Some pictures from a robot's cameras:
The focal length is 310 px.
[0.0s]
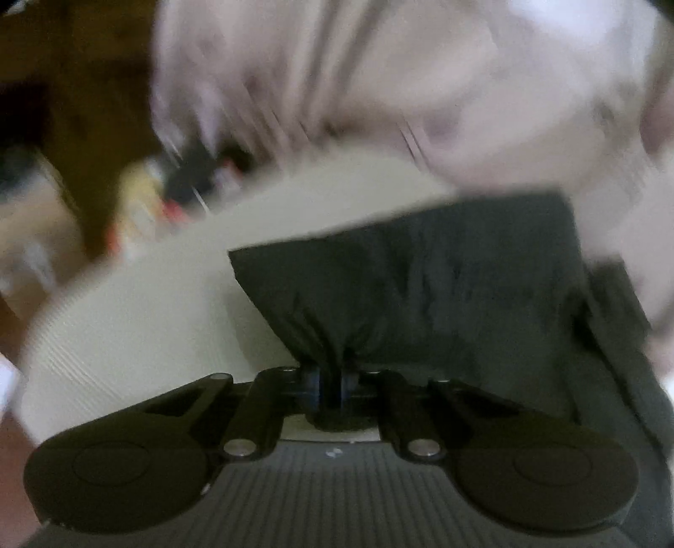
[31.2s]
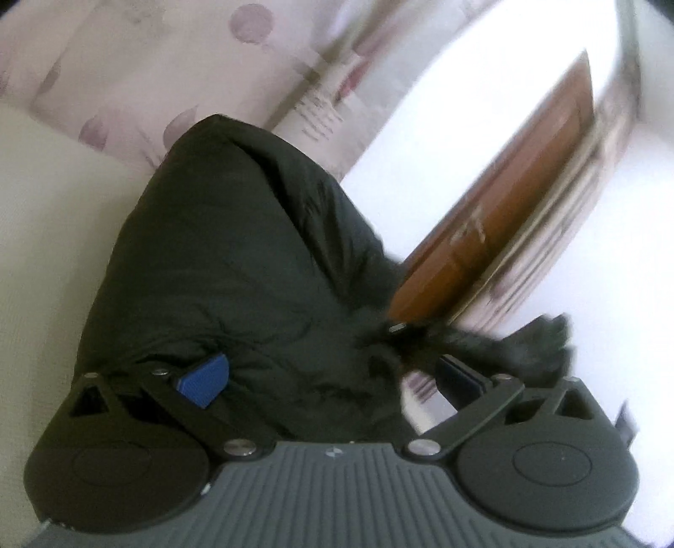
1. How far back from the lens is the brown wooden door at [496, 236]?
1183 mm.
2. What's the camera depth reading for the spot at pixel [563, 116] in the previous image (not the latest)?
367 mm.
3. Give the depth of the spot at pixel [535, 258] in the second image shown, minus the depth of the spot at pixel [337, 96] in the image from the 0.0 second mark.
749 mm.
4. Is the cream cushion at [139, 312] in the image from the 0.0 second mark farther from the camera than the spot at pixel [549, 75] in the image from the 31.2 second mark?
No.
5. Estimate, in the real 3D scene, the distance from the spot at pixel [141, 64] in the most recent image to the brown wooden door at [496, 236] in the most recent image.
1316 mm.
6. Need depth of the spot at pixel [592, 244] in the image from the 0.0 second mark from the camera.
450 mm.
